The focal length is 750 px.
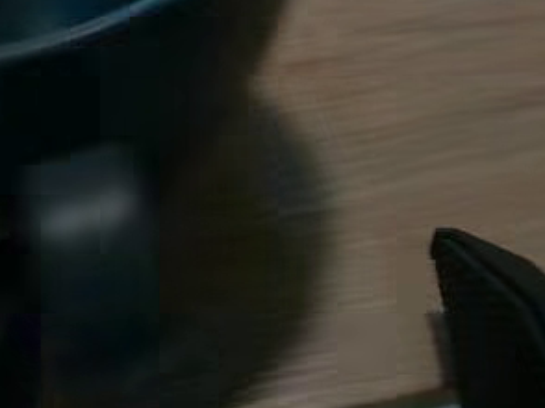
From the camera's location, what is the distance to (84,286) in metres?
0.076

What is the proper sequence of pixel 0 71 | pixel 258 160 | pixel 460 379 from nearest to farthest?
1. pixel 0 71
2. pixel 460 379
3. pixel 258 160

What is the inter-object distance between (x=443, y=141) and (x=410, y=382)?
0.051 m

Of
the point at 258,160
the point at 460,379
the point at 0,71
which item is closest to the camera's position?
the point at 0,71

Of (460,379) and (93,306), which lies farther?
(460,379)

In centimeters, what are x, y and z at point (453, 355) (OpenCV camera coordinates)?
(2.4, 2.1, 11.0)

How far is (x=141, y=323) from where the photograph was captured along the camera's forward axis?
0.081 meters

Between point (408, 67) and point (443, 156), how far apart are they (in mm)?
25

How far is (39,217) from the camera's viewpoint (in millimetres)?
77

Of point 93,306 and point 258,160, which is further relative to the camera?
point 258,160

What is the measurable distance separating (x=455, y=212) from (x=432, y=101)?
2.8 cm

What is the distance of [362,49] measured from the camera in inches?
6.51

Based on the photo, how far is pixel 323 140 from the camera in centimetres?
14.8

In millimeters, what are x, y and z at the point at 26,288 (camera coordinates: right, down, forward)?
(-26, 9, 79)

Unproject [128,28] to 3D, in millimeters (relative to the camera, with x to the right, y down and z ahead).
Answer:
(-14, -17, 71)

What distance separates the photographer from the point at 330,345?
0.121 meters

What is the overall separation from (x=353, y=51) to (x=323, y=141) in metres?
0.028

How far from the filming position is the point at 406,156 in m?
0.146

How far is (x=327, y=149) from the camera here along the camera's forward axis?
147 mm

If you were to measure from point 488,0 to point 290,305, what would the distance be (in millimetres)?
94

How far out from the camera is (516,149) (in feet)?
0.488

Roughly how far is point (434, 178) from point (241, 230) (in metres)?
0.037

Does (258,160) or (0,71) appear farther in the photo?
(258,160)
